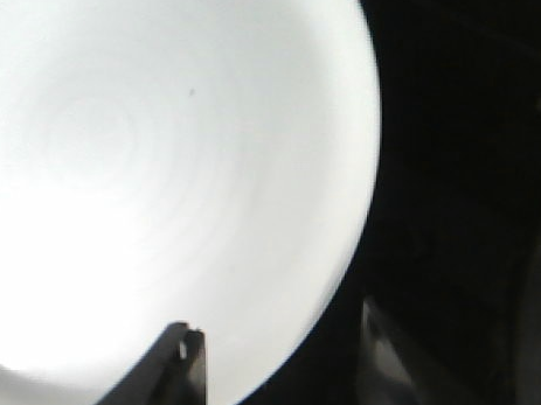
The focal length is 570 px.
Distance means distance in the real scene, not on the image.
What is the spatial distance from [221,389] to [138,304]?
3.7cm

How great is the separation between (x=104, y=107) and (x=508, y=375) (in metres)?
0.14

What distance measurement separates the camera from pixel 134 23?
0.18 meters

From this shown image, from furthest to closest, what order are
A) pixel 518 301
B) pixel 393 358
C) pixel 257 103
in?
pixel 257 103, pixel 518 301, pixel 393 358

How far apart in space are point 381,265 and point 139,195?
78mm

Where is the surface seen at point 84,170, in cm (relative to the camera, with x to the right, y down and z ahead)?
(-5.9, -1.0, 18.4)

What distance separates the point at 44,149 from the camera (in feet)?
0.61

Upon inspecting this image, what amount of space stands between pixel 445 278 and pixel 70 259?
116mm

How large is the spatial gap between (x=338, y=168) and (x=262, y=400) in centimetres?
7.3

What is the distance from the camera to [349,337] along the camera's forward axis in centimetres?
16.8

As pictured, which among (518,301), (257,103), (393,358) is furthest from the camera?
(257,103)

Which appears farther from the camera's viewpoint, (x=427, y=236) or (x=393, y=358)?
(x=427, y=236)

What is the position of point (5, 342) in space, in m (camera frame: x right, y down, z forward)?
(-0.084, 0.045, 0.184)

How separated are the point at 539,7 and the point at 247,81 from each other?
87 millimetres

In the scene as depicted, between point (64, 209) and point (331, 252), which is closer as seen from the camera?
point (331, 252)

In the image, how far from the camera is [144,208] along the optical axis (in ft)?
0.59

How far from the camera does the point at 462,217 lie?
6.50 inches

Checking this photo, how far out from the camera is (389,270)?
0.551 feet

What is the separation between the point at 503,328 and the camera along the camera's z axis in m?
0.16

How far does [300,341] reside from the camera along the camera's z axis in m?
0.17

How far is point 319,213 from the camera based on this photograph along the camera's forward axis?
16.5 cm

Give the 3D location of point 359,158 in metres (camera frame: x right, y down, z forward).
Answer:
(0.025, -0.012, 0.159)
